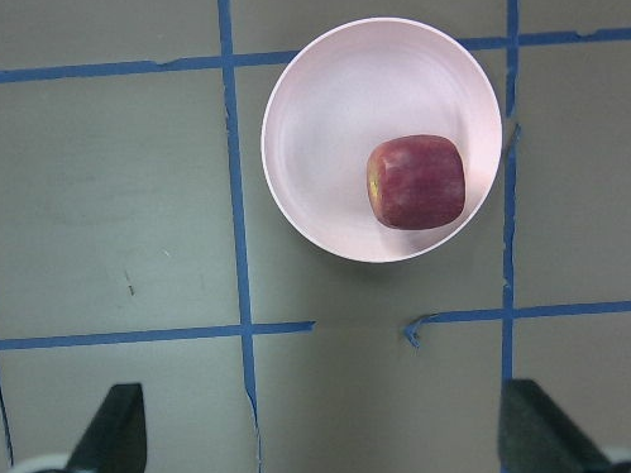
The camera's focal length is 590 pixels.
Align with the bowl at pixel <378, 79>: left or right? right
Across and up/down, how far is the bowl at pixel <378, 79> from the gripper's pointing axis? 64 mm to the right and 112 mm up
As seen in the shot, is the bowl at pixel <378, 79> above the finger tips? yes
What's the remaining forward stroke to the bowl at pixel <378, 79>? 366 mm
